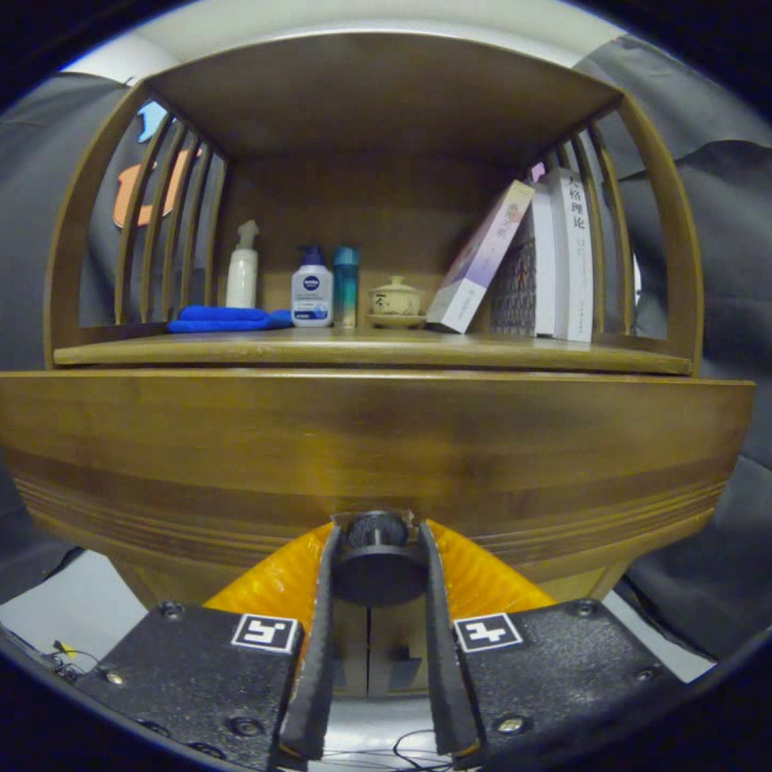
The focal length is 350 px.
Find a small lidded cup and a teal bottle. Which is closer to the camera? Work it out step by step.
Small lidded cup: pixel (396, 297), depth ≈ 44.3 cm
Teal bottle: pixel (346, 285), depth ≈ 49.3 cm
Comparison: 44.3 < 49.3
Closer: small lidded cup
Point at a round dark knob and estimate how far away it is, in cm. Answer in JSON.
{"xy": [377, 557], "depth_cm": 9.9}
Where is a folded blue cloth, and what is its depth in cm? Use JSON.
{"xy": [225, 318], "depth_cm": 37.5}
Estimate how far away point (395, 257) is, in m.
0.508
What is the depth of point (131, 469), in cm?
12.9
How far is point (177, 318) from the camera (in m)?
0.376
